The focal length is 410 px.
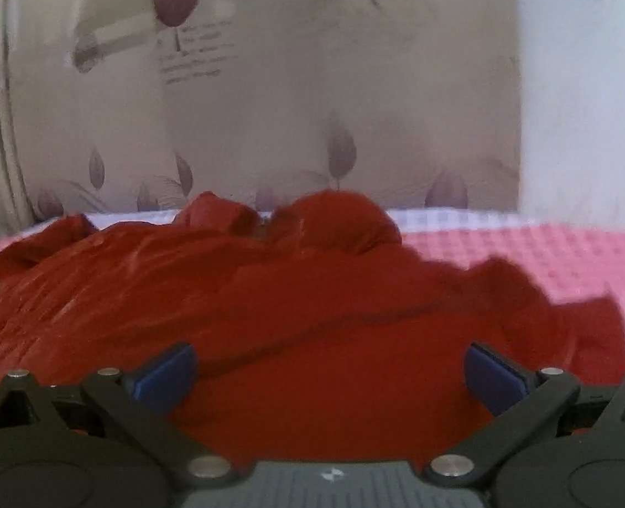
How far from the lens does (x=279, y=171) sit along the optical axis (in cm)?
57.2

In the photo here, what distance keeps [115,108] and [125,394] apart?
2.304 feet

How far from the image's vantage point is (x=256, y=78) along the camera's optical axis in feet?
1.683

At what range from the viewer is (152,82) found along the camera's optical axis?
1.947 ft

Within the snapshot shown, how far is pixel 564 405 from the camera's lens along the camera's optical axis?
0.071 m

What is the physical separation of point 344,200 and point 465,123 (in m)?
0.196

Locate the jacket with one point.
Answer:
[253, 297]

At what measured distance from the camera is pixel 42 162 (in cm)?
72.5

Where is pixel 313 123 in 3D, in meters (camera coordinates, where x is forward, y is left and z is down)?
(0.521, 0.000, -0.170)

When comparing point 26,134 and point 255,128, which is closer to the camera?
point 255,128

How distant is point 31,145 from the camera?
0.705 meters

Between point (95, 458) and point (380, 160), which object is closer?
point (95, 458)

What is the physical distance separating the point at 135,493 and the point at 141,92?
0.687 meters

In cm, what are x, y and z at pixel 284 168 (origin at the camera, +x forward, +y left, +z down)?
(56.7, 3.9, -11.9)

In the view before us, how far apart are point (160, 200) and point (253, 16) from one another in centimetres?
35.8

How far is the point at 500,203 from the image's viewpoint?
47.6 cm

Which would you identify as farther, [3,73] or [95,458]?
[3,73]

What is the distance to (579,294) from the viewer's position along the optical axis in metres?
0.296
